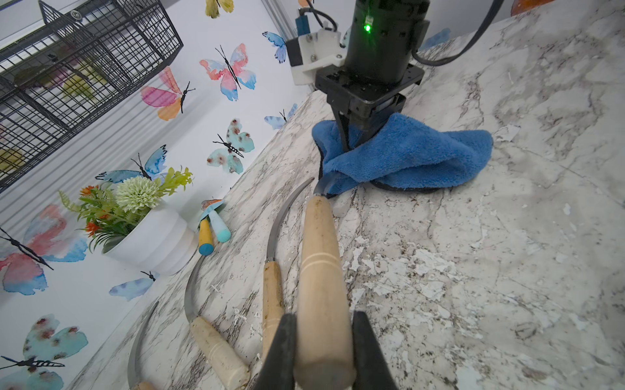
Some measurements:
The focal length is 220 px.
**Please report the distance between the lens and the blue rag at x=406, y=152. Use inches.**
8.1 inches

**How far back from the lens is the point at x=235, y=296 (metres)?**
0.305 metres

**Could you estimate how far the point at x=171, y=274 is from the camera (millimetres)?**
430 millimetres

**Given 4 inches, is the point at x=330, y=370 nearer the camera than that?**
yep

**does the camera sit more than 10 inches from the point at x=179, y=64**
yep

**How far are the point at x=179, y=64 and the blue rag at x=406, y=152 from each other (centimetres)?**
57.3 centimetres

